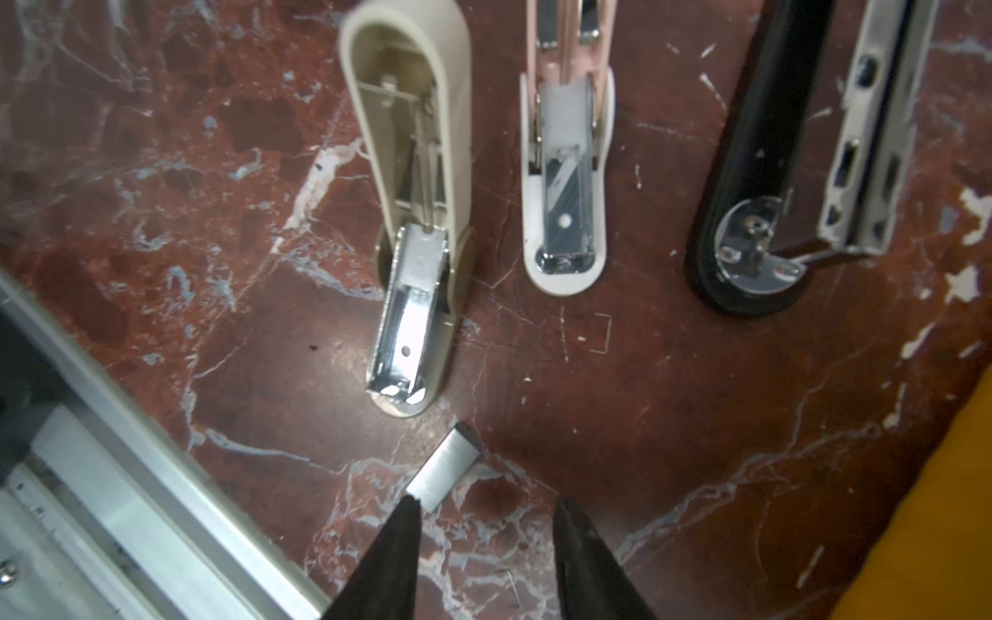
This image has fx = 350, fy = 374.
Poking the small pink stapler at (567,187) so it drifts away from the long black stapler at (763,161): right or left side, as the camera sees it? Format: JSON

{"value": "right"}

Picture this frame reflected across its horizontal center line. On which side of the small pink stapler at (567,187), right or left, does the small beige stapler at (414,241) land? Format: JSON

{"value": "left"}

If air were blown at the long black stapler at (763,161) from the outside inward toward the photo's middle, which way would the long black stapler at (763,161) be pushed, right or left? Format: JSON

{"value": "left"}

